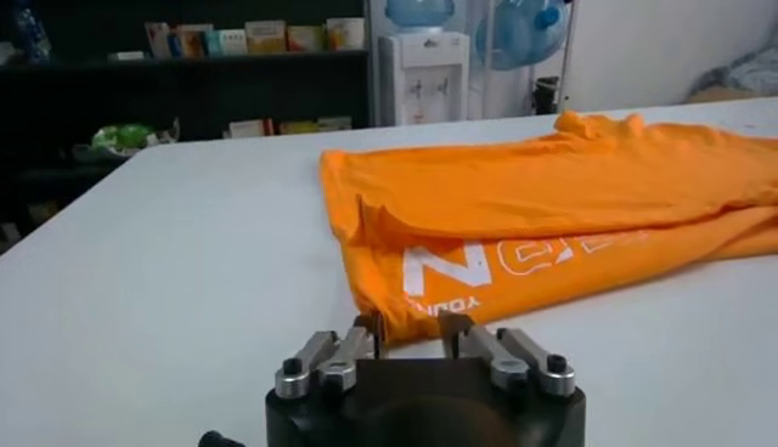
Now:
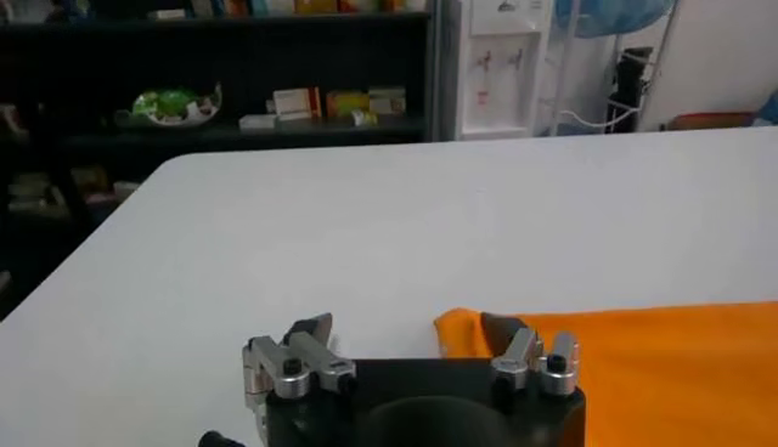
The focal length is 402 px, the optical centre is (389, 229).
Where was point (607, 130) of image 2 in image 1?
hidden
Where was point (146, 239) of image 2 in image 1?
[135, 189]
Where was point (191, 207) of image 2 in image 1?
[167, 171]
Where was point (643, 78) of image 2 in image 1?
[554, 102]
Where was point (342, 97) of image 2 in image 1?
[293, 126]
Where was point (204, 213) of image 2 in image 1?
[178, 174]
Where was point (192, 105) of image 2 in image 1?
[152, 136]
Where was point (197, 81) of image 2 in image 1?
[155, 119]
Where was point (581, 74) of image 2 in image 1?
[505, 101]
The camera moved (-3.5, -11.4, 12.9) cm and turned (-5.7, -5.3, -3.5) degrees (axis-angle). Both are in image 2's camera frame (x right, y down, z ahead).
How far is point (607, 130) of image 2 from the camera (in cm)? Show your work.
In image 1: hidden, so can't triangulate
Estimated depth ≈ 168.3 cm
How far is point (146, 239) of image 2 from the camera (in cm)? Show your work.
In image 1: (135, 189)
Lens distortion: small
Without the rotation = (135, 189) rotated by (5.7, 5.3, 3.5) degrees = (185, 137)
Parallax in y = 137 - 239 = -102 px
Pixels from centre = 137 - 229 = -92 px
Depth = (focal length × move down - pixels from centre × move ahead) / parallax = (402 × (-11.4) - (-92) × 12.9) / (-102) = (-4582.8 - (-1186.8)) / (-102) = -3396 / (-102) = 33.3 cm
